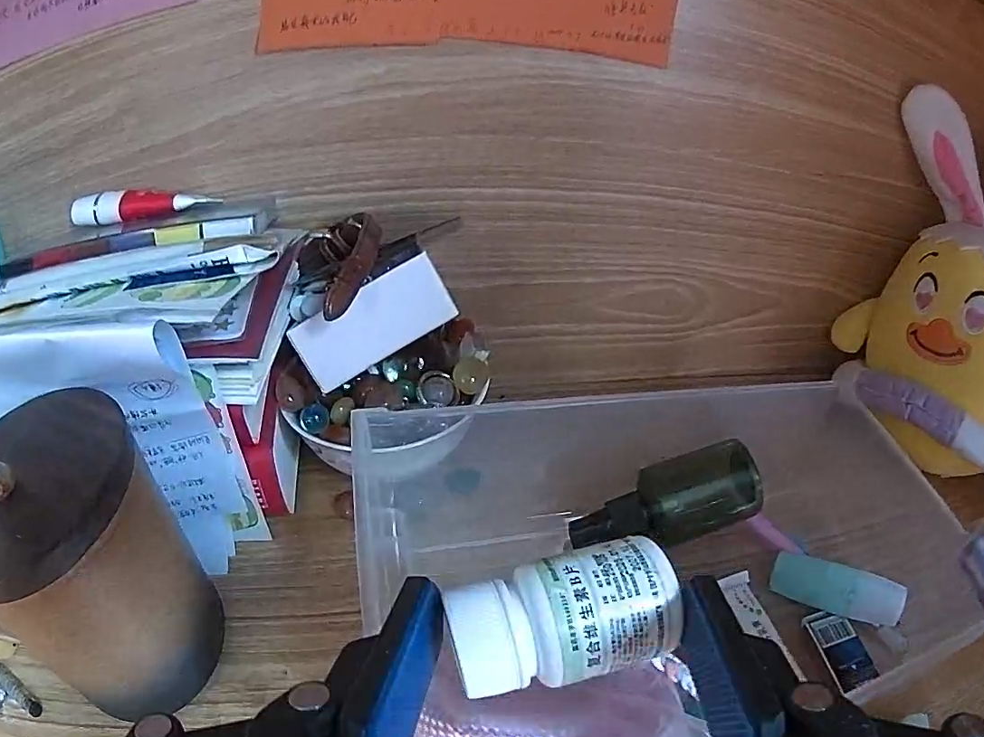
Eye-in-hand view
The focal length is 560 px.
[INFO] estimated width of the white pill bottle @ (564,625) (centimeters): 3
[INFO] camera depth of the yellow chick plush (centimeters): 28
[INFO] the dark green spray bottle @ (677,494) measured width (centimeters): 4
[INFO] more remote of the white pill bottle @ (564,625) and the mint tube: mint tube
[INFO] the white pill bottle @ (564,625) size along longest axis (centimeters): 5
